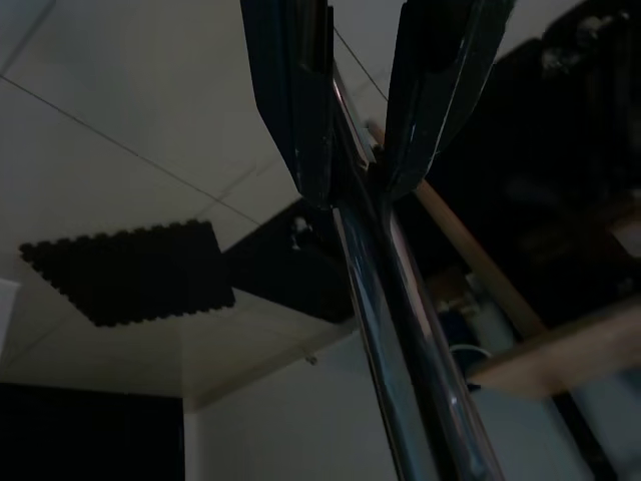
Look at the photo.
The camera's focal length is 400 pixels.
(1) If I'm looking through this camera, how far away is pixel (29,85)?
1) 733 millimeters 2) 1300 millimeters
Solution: 1
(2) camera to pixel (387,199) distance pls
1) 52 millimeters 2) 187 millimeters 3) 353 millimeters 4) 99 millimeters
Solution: 4
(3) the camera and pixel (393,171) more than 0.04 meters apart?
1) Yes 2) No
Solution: 1
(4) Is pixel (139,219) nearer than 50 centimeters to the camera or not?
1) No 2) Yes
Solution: 1
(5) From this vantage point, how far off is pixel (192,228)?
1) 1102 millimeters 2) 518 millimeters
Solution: 1
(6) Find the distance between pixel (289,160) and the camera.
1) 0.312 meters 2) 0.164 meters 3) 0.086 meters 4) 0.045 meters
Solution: 3
